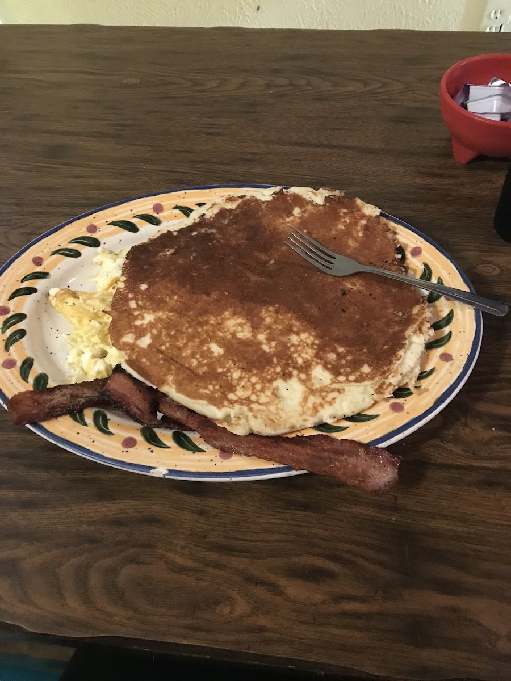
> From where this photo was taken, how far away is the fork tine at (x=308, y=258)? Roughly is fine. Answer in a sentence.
The camera is 46 centimeters from the fork tine at (x=308, y=258).
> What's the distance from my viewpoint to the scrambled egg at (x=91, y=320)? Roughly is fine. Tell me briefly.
Around 45 centimeters.
